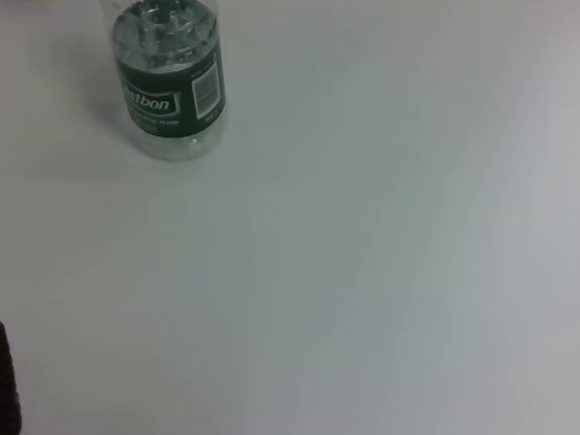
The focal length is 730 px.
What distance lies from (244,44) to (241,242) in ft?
0.550

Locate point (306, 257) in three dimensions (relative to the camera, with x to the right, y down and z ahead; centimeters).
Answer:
(0.9, 2.3, 41.0)

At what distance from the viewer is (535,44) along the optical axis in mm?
515

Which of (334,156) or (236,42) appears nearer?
(334,156)

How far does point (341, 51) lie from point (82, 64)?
178 mm

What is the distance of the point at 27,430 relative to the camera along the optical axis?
35.2cm

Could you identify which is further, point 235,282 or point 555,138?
point 555,138

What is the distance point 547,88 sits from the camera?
0.489 m

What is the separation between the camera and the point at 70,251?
411 mm

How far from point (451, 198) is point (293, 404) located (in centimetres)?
15.8

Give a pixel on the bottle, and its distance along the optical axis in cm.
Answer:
(166, 65), 38.0 cm

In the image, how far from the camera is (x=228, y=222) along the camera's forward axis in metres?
0.423

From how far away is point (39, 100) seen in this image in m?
0.479

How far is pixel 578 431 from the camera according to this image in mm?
354

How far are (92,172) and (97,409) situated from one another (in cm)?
15.0

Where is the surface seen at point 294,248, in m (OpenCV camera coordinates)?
(0.002, 0.018, 0.413)

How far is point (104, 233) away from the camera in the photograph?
16.46 inches

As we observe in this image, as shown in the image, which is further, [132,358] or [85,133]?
[85,133]
